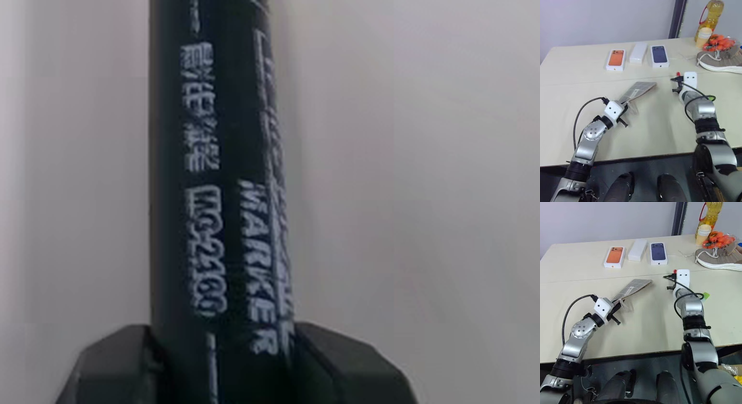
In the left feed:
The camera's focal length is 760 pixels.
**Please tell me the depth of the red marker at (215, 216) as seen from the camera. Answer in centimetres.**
Roughly 9.1cm.

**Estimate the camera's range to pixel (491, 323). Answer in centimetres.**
Roughly 11.3cm.

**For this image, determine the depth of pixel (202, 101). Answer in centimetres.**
Roughly 9.8cm.

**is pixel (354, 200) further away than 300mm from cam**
No.

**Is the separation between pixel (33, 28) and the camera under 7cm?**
No.

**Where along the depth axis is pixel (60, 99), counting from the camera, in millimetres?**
Roughly 133mm.

